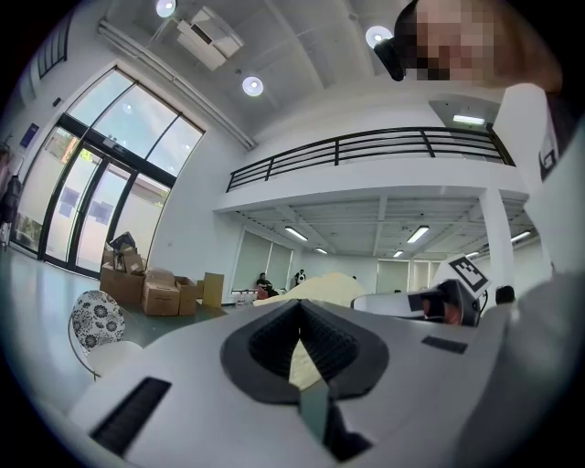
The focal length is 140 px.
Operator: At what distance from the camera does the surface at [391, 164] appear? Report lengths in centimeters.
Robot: about 147.9 centimeters
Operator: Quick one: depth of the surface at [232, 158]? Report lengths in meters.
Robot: about 3.810 meters
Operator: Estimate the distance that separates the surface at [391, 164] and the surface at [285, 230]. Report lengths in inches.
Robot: about 159.3 inches
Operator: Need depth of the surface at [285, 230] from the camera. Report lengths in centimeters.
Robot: about 511.0 centimeters
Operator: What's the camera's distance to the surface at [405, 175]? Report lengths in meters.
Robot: about 1.363 meters
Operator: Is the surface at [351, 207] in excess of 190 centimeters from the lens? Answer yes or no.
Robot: yes
